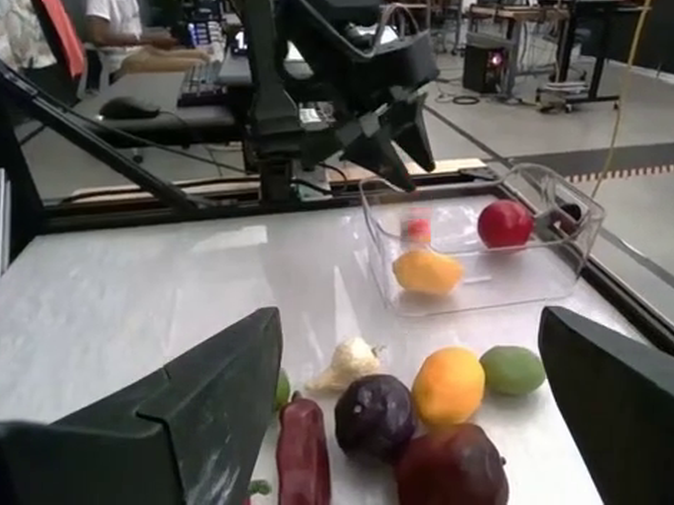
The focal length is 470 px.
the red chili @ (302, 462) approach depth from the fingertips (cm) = 15.6
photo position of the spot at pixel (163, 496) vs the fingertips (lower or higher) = lower
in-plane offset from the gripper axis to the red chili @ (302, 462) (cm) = left by 5.6, down by 19.7
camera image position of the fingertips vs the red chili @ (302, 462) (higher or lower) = higher
